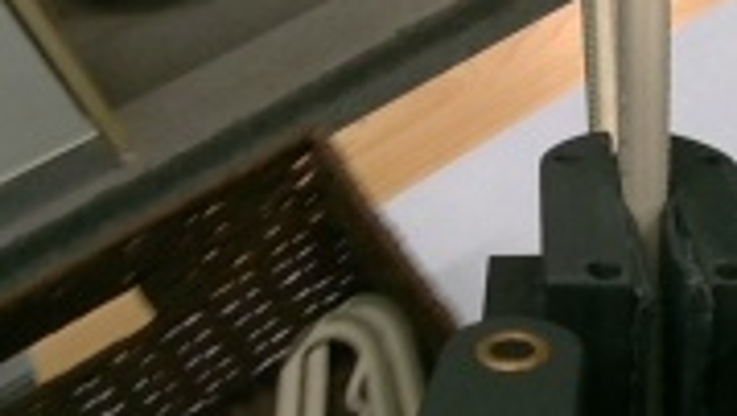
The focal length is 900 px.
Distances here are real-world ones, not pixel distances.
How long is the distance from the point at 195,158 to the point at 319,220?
1.206 metres

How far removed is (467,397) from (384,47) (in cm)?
160.5

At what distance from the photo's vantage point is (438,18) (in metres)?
1.664

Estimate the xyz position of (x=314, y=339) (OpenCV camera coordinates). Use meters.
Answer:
(-0.022, 0.061, 0.432)

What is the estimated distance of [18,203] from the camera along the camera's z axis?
159.2cm

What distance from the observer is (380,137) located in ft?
1.898

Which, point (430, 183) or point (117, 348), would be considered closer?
point (117, 348)

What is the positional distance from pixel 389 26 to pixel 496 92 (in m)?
1.139

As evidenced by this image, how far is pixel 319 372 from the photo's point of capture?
16.87 inches

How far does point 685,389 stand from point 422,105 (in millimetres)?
517

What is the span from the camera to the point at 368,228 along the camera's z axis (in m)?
0.344

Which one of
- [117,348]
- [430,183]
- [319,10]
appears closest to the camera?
[117,348]

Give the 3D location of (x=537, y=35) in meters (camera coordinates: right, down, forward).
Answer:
(0.117, -0.120, 0.605)

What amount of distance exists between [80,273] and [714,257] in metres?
0.323

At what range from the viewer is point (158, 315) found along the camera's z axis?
40.0 centimetres

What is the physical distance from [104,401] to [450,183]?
20.6 cm

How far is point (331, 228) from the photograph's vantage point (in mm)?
411

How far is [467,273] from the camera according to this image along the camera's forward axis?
1.504 ft

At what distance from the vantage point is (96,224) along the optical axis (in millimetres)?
1566

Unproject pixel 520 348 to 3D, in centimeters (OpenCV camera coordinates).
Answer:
(1.3, 1.2, 7.4)

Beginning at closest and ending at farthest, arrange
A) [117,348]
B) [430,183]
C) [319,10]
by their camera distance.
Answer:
1. [117,348]
2. [430,183]
3. [319,10]
